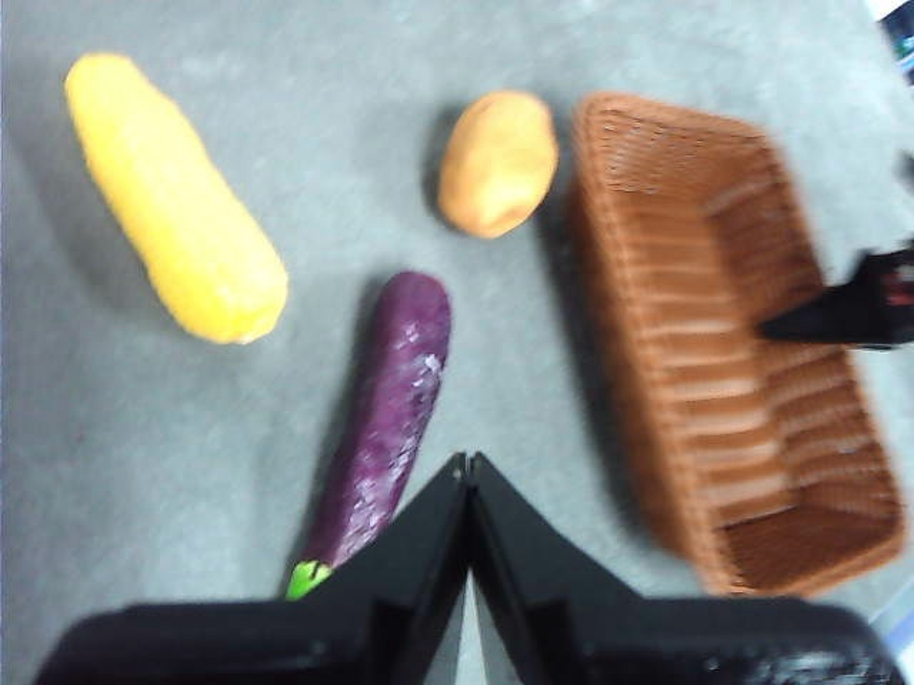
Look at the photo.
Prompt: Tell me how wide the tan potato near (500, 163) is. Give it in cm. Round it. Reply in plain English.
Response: Roughly 6 centimetres.

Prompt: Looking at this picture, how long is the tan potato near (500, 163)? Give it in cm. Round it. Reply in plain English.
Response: It's about 8 centimetres long.

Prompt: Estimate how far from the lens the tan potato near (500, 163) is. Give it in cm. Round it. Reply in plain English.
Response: It's 33 centimetres away.

